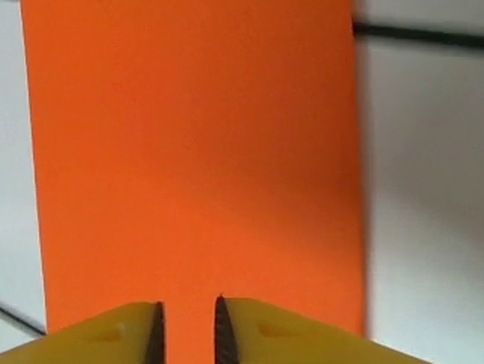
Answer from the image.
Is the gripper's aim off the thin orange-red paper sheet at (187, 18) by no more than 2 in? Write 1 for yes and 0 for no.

1

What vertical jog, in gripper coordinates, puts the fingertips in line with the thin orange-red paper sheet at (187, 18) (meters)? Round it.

0.03 up

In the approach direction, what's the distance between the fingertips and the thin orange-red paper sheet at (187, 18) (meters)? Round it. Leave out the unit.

0.07

